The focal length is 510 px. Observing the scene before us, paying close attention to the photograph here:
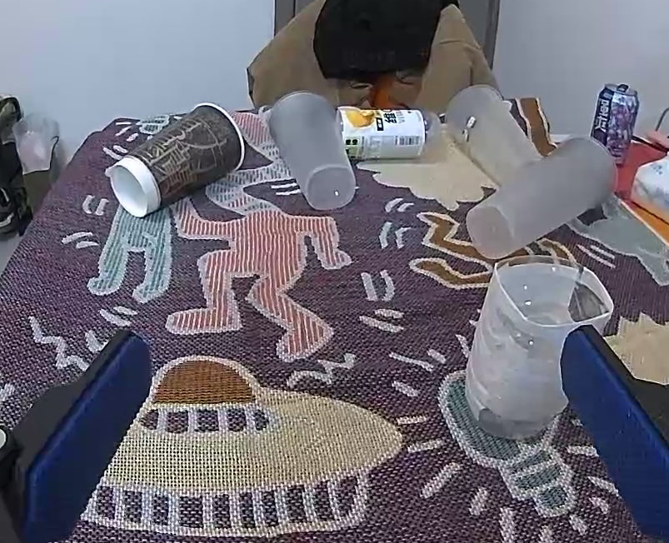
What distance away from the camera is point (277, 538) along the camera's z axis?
0.810 ft

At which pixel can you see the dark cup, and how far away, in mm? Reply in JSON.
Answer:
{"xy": [179, 168], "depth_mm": 498}

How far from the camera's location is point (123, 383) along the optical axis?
0.103 meters

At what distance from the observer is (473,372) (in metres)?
0.299

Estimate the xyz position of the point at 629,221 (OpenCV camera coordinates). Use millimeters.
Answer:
(345, -47, 528)

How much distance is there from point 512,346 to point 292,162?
0.361 m

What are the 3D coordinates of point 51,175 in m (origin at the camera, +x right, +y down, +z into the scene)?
(-1.137, -0.344, 1.801)

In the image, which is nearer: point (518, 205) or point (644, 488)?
point (644, 488)

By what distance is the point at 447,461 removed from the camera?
292 millimetres

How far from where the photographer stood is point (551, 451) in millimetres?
293

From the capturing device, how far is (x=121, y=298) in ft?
1.314

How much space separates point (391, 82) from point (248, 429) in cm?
98.9

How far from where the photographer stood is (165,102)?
5.910 feet

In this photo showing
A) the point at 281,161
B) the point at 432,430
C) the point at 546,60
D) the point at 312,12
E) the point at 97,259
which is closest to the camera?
the point at 432,430

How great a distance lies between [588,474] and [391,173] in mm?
431

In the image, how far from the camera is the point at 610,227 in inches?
20.38

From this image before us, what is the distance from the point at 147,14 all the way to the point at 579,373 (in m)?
1.904

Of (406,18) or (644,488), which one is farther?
(406,18)
